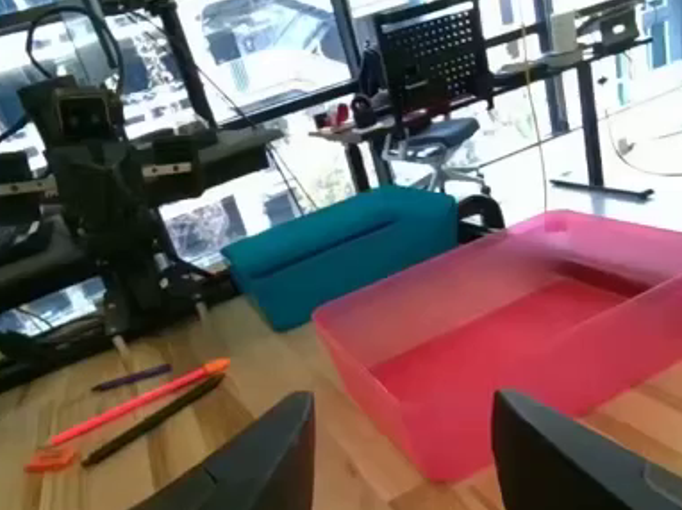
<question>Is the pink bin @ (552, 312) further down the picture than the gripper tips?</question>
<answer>No.</answer>
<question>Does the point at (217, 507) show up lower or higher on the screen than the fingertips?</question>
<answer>Lower.</answer>
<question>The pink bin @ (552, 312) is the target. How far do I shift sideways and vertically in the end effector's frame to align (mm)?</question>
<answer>Right: 160 millimeters; down: 121 millimeters.</answer>
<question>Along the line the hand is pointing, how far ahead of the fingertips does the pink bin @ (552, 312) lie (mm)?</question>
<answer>Approximately 381 millimeters.</answer>
